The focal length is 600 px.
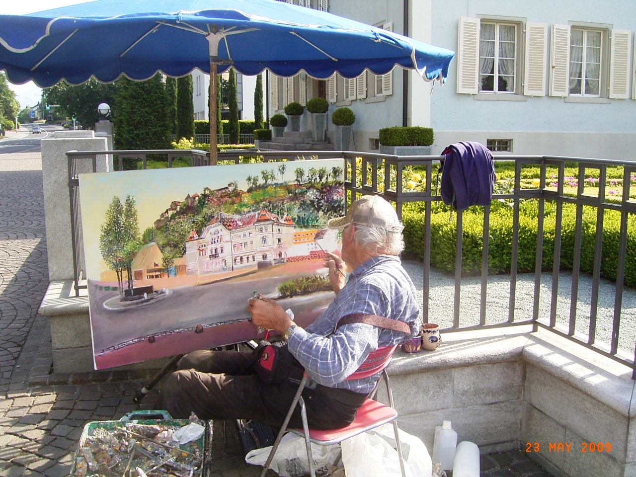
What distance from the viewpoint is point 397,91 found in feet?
48.8

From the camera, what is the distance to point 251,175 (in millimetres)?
3320

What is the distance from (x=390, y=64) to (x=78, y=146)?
2693 millimetres

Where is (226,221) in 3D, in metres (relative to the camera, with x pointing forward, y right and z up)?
(3.28, -0.50, 0.09)

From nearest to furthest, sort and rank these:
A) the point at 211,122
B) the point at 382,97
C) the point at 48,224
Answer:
the point at 211,122, the point at 48,224, the point at 382,97

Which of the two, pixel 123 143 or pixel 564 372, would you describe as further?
pixel 123 143

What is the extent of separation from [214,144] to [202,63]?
1.37 metres

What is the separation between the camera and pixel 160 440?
270 cm

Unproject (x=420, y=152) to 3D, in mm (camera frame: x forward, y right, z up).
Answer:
(13930, 2353, 1987)

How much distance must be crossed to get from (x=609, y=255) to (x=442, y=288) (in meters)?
1.86

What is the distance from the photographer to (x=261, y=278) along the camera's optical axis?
3.42 m

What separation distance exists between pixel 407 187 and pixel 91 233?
14.4ft

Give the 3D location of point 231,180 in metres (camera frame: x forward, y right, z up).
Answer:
(3.26, -0.46, 0.31)

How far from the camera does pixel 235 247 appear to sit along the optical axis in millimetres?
3332

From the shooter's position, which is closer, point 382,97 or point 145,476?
point 145,476

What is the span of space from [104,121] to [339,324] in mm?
20995

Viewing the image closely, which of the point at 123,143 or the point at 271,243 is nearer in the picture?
the point at 271,243

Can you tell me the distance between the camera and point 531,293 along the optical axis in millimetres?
5656

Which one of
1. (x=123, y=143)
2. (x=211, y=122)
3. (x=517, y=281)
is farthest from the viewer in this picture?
(x=123, y=143)

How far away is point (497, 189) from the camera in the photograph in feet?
23.9

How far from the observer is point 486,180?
11.3ft

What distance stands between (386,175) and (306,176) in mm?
471

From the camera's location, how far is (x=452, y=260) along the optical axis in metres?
6.47
